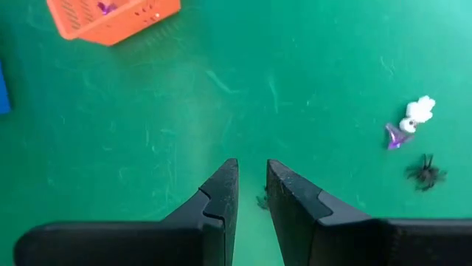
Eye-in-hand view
Horizontally speaking, is the small purple trinket @ [399, 137] right of the tool tip? (Y/N)
Y
Left/right offset of the small black spider @ [426, 174] with respect to the end effector? In cm, please. Round it. Don't use digits.
seventeen centimetres right
how far forward along the tool axis is the small black spider @ [426, 174] relative to the finger tips
In cm, please. Round it. Don't use digits.
ten centimetres
